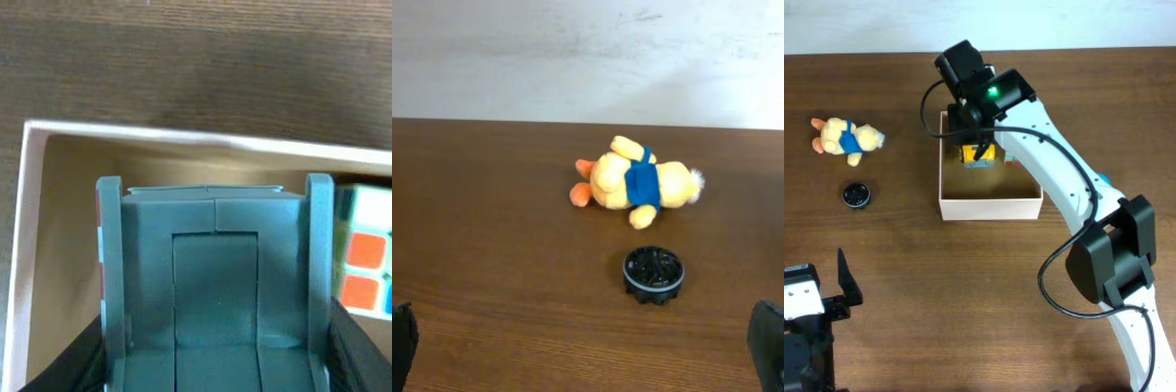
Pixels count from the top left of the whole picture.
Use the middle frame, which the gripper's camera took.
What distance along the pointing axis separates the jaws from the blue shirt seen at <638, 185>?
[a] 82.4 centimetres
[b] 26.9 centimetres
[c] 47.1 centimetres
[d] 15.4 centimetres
[b] 26.9 centimetres
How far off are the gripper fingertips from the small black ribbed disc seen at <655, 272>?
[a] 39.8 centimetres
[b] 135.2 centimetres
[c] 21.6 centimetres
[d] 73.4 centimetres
[c] 21.6 centimetres
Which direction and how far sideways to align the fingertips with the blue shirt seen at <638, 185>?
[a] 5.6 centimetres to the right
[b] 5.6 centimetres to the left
[a] 5.6 centimetres to the right
